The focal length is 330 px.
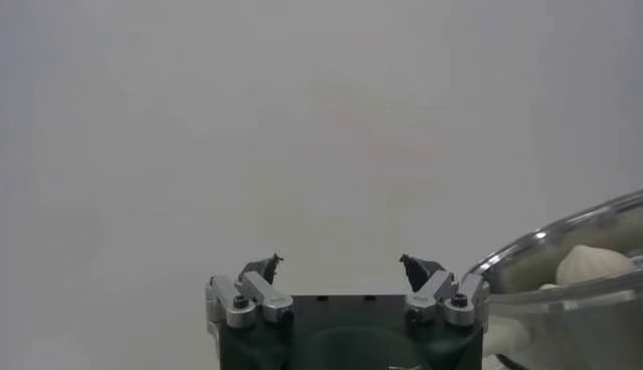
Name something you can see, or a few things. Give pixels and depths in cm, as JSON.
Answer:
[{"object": "bun", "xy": [594, 263], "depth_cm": 35.9}]

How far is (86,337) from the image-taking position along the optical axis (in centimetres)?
59.0

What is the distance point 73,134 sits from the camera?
61.2 centimetres

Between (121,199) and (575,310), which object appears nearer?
(575,310)

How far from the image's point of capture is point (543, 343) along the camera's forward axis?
256 mm

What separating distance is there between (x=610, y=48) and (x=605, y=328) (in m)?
0.752

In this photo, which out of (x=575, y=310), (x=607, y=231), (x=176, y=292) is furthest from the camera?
(x=176, y=292)

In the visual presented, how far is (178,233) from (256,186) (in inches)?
6.66

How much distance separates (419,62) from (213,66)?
41.5cm

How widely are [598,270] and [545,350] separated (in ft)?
0.520

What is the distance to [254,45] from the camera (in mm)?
655

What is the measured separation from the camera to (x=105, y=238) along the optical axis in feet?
1.983

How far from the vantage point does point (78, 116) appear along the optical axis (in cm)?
61.5

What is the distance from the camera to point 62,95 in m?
0.614

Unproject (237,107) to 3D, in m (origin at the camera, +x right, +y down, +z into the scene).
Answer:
(-0.167, -0.154, 0.643)

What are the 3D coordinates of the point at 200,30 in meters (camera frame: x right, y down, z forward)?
(-0.242, -0.306, 0.646)

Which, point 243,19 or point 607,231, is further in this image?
point 243,19

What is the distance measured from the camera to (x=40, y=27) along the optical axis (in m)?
0.612
